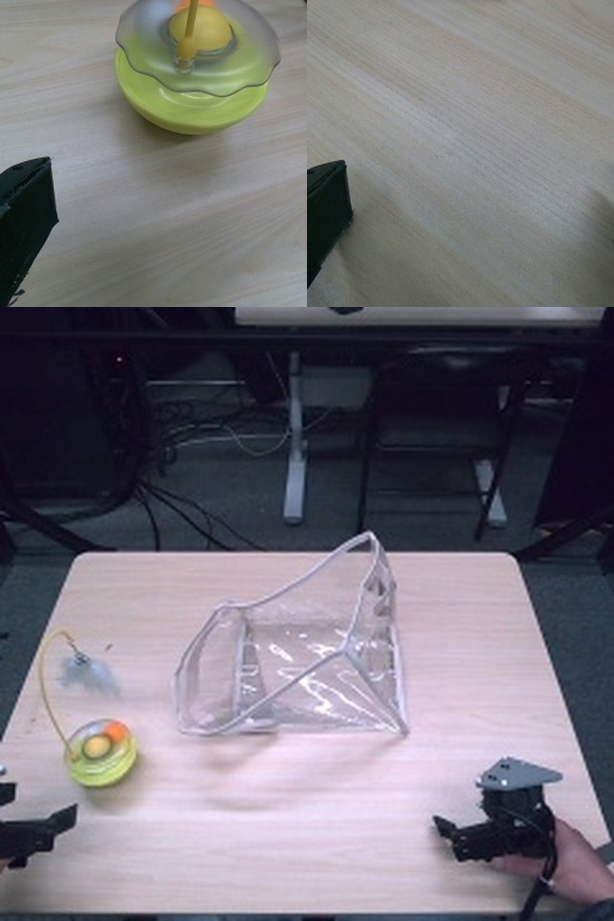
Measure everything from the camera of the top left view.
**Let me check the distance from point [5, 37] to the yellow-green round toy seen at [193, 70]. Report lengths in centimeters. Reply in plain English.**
It's about 14.8 centimetres.

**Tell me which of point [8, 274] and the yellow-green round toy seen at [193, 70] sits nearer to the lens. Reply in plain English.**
The closer one is point [8, 274].

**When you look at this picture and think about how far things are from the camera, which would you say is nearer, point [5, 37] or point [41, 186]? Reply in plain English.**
Point [41, 186] is the nearer one.

